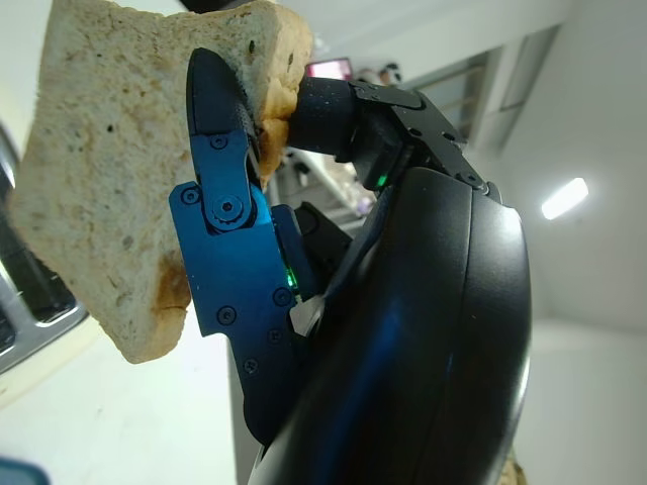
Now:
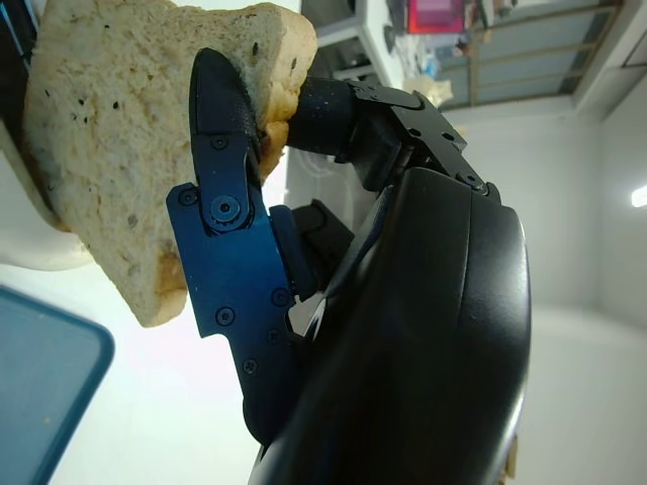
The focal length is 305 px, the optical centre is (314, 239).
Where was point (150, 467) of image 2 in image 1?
out of view
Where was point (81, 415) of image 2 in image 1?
out of view
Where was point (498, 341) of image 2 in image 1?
on the gripper
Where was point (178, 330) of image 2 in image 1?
[123, 457]
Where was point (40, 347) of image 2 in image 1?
out of view
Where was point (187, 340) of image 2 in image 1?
[135, 465]
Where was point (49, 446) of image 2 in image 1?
out of view
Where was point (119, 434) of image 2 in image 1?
out of view
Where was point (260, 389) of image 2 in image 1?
on the gripper
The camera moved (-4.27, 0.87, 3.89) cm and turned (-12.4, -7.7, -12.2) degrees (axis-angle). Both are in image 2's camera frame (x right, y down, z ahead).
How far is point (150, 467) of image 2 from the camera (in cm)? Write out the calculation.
In image 1: out of view, so can't triangulate
Depth ≈ 36.1 cm
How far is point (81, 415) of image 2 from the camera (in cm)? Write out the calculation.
In image 1: out of view, so can't triangulate
Depth ≈ 29.3 cm
